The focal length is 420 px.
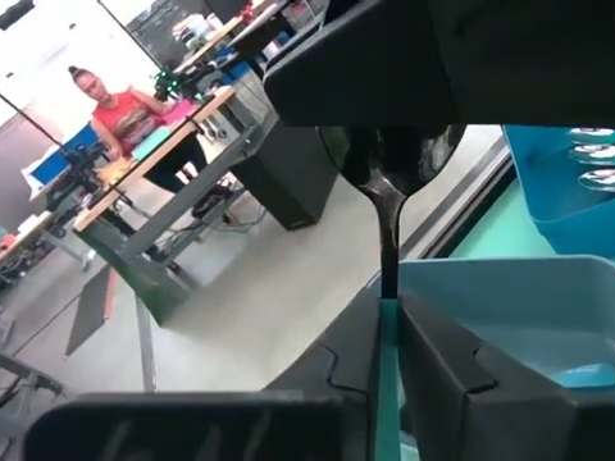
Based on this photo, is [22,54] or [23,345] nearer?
[22,54]

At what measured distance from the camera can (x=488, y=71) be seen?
0.233 ft

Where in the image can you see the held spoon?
(385, 250)

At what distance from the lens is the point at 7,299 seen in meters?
5.648

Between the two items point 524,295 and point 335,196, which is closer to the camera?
point 524,295

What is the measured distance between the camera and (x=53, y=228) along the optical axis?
18.039ft

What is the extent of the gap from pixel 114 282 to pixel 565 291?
172.85 inches

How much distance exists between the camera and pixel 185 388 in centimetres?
218.5

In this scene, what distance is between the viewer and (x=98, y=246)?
8.986 ft

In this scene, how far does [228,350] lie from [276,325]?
306 millimetres

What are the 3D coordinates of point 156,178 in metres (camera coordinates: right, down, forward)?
(-1.035, -0.359, 3.001)

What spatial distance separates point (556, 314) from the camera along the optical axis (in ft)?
0.963

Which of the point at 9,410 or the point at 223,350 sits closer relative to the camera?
the point at 223,350

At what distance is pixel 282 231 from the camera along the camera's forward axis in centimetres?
278.2

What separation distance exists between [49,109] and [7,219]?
2.152 meters

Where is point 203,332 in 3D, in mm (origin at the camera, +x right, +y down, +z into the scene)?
(-601, 595, 2484)

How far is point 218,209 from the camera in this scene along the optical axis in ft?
10.331

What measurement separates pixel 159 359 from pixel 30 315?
3.296 metres
